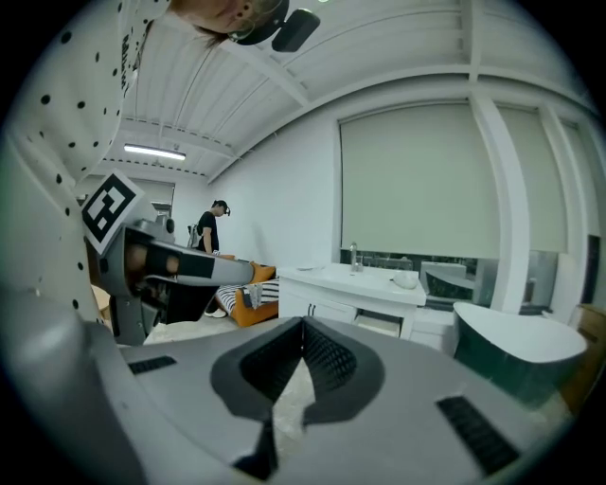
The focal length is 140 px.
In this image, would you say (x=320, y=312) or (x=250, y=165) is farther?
(x=250, y=165)

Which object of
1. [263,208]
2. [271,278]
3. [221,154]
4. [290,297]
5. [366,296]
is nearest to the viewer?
[366,296]

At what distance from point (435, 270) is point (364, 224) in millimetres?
1230

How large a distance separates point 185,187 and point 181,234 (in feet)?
4.30

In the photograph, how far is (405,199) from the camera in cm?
113.4

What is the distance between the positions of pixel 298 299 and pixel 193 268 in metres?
1.02

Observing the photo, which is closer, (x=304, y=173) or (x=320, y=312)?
(x=320, y=312)

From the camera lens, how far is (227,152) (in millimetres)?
2360

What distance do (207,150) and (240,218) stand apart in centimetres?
148.6

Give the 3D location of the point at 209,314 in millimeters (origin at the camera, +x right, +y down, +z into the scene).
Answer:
(-1235, 928, 1546)

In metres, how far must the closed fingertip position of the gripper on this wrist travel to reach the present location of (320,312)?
0.94

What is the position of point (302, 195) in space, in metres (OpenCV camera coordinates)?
(-0.026, -0.564, 1.624)

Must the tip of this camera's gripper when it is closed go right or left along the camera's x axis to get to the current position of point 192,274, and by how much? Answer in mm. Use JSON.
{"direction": "left", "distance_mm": 90}

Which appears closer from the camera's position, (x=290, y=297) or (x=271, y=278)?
(x=290, y=297)

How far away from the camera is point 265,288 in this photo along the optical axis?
4.669 ft

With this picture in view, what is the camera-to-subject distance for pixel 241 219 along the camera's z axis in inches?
96.43

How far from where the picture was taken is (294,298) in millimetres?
1065

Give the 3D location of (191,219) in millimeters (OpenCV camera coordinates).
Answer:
(-3142, -679, 3344)

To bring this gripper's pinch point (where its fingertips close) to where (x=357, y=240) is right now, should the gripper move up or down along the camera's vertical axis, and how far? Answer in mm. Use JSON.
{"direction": "up", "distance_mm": 90}

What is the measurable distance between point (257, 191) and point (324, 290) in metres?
1.93

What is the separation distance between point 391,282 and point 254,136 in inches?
113.42

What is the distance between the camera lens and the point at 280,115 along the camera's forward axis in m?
1.66

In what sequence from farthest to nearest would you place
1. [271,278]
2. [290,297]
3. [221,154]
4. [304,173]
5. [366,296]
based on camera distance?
[221,154], [271,278], [304,173], [290,297], [366,296]

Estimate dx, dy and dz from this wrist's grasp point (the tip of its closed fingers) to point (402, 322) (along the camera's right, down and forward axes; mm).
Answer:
(549, 383, 534)

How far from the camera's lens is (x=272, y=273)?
1836 mm

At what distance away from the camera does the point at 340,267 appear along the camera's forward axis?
1.31 metres

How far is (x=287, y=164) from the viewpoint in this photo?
178.3 centimetres
